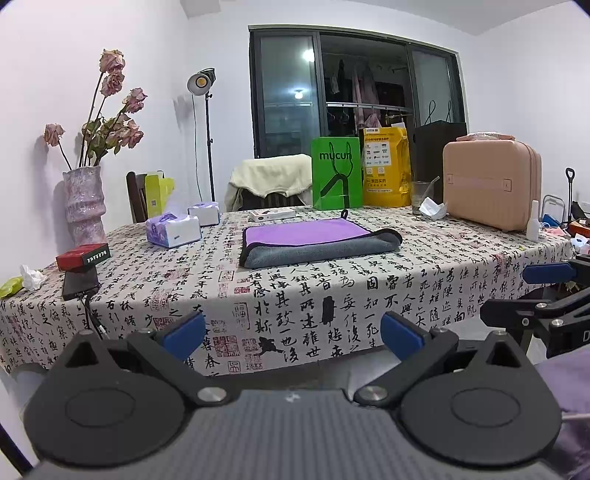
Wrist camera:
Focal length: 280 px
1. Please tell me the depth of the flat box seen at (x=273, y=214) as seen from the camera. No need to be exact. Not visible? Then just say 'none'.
The depth is 34 inches.
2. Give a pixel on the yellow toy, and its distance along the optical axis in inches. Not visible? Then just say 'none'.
none
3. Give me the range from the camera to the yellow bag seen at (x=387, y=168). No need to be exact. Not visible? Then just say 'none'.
That's 38 inches.
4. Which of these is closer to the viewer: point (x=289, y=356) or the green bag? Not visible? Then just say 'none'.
Point (x=289, y=356) sits closer.
